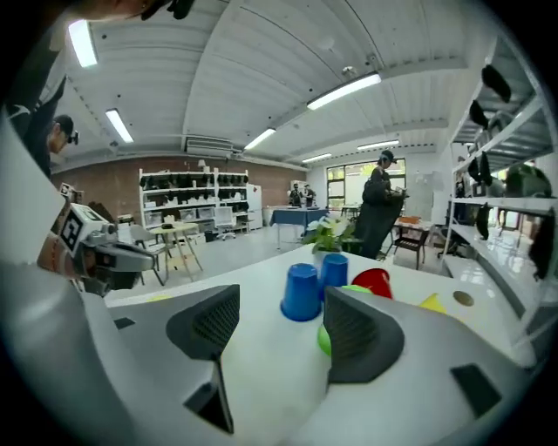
Camera-to-point at (329, 187) range (m)? Roughly is fine. Answer: 5.2 m.
The point at (210, 199) is how far from the camera (m)? Roughly is fine. Answer: 3.5 m.
Camera-wise, the point at (260, 111) or the point at (290, 176), which is closer? Answer: The point at (260, 111).
